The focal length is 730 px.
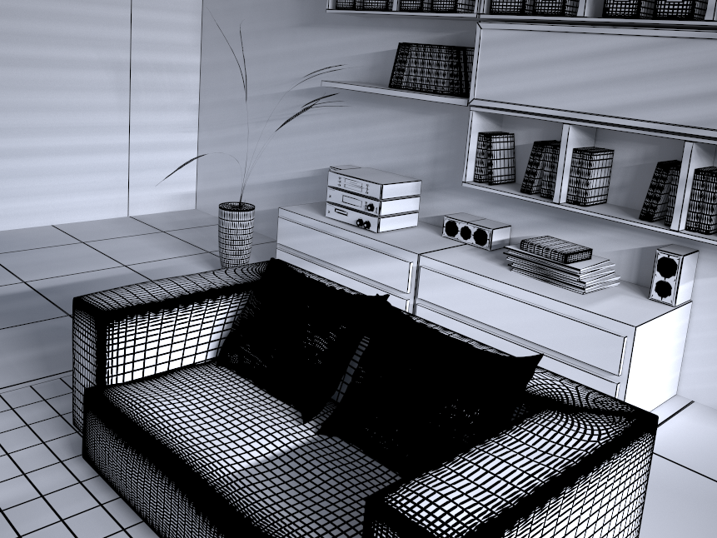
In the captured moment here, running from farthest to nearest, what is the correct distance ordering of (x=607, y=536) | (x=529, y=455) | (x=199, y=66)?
(x=199, y=66) > (x=607, y=536) > (x=529, y=455)

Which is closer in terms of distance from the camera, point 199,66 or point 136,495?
point 136,495

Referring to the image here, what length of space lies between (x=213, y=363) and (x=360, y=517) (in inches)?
39.2

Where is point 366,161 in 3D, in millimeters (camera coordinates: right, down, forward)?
(53, -677, 4606)

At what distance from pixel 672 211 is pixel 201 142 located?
398 cm

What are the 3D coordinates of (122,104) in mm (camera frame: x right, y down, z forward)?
(-1775, -1236, 5438)

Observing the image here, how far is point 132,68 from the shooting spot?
541 cm

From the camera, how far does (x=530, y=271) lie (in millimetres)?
3421

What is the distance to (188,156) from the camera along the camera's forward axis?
5954mm

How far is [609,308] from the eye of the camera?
3094 mm

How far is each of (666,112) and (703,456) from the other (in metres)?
1.35

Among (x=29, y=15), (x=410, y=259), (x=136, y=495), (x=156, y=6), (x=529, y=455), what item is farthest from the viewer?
(x=156, y=6)

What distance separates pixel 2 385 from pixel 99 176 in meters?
2.76

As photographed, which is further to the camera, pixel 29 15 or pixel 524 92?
pixel 29 15

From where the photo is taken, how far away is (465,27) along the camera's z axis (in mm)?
3897

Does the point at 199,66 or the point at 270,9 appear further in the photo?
the point at 199,66

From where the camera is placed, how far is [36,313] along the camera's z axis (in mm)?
3748

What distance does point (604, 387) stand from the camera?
3.03 meters

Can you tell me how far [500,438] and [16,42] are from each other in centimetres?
442

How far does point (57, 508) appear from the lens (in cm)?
232

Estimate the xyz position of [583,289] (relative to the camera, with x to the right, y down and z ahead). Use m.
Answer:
(0.99, 0.09, 3.24)

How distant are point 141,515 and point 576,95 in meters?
2.38

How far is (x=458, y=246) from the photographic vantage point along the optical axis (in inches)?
153
